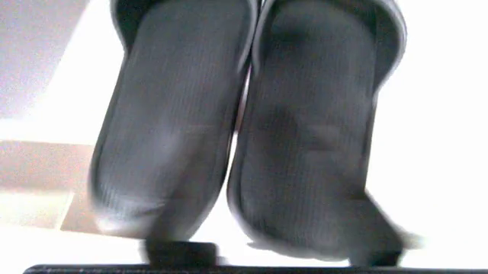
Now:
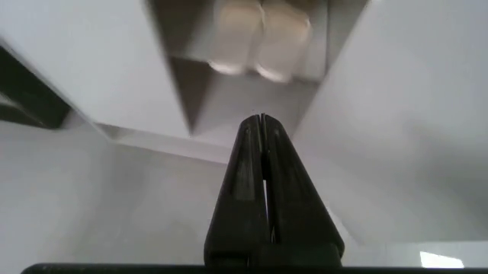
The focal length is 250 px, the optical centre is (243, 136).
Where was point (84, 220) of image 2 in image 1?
out of view
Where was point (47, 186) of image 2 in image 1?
out of view
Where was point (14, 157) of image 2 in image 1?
out of view
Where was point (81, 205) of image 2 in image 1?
out of view
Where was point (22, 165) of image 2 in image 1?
out of view
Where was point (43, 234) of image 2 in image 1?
out of view
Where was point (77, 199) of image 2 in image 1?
out of view
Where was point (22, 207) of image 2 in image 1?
out of view
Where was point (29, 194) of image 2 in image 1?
out of view
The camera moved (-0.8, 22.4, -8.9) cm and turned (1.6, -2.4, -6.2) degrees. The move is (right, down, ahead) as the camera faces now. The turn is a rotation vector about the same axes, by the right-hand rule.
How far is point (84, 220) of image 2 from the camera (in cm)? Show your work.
Match in image 1: out of view, so can't triangulate
Depth by eye: about 76.1 cm
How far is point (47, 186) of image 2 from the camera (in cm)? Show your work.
Match in image 1: out of view, so can't triangulate
Depth by eye: about 80.2 cm
